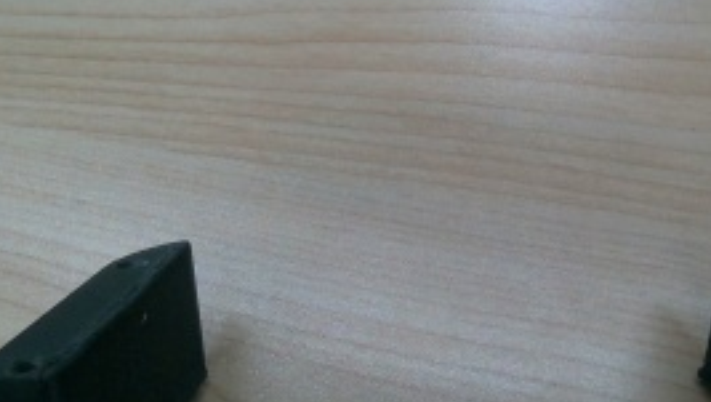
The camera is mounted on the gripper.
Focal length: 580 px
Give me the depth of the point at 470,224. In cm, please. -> 11.3 cm.
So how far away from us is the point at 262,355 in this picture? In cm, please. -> 10.3 cm.
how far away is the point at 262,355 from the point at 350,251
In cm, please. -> 2.5 cm.
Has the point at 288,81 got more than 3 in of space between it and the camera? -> Yes.
